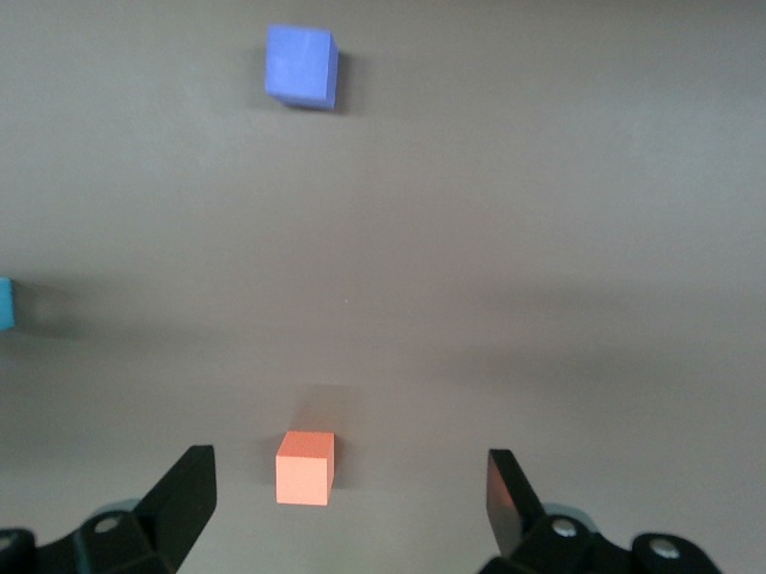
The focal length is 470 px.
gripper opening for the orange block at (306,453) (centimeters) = 6.7
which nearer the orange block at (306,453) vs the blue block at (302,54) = blue block
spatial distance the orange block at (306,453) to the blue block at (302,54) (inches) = 17.0
